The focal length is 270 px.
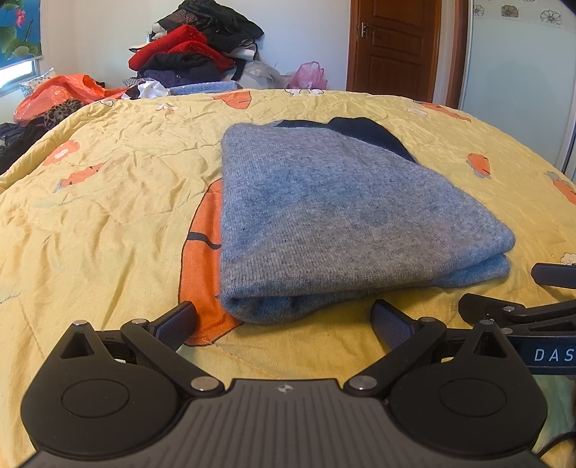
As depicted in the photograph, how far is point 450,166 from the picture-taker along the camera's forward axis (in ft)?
0.986

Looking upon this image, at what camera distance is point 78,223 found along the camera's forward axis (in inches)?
7.84

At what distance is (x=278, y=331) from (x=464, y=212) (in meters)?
0.161

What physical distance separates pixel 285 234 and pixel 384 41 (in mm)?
2508

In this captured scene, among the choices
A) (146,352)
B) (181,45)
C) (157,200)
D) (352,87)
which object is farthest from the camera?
(352,87)

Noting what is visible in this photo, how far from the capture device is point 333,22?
171.2 cm

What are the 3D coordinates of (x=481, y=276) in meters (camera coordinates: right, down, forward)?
(0.137, 0.026, 0.150)

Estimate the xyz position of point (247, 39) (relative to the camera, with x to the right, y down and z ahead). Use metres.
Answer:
(-0.285, -1.531, 1.637)

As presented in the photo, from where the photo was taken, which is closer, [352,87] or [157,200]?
[157,200]

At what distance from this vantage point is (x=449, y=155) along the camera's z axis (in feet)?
1.095

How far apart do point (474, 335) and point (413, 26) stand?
2.728m

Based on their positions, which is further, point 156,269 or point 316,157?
point 316,157

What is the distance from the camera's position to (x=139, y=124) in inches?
17.13

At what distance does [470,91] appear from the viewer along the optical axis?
39.78 inches

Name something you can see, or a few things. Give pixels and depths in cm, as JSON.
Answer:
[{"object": "yellow bed", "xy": [108, 223], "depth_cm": 20.3}]

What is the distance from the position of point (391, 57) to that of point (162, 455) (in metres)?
2.646

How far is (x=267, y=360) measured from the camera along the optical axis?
123 mm

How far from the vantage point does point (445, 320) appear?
134 mm
